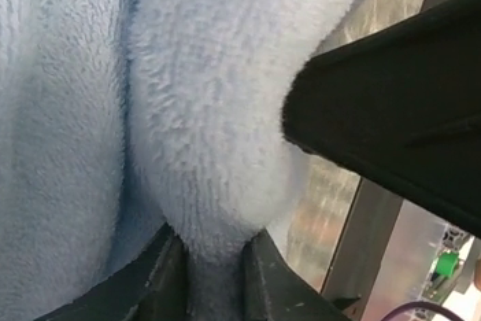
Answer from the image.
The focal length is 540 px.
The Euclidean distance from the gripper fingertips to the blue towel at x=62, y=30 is 3 inches.
